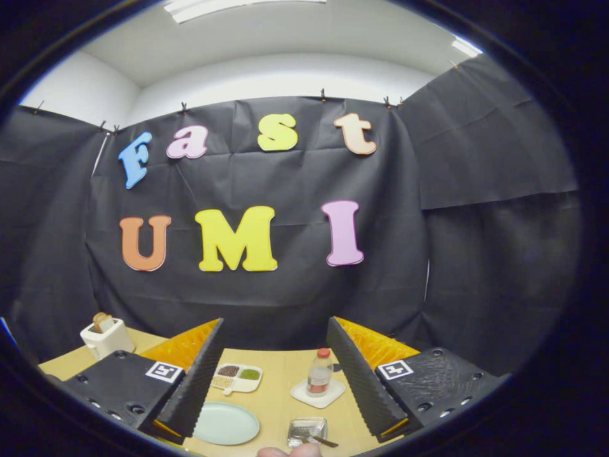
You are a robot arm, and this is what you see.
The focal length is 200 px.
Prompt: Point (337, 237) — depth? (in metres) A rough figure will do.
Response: 0.85 m

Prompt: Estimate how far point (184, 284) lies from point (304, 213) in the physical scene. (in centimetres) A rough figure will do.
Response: 63 cm

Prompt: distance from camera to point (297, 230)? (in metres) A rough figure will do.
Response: 0.83 m

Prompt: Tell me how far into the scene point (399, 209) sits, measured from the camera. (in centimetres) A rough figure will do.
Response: 88 cm

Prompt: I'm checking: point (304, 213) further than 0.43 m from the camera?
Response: Yes

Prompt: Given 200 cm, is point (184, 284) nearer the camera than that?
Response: Yes

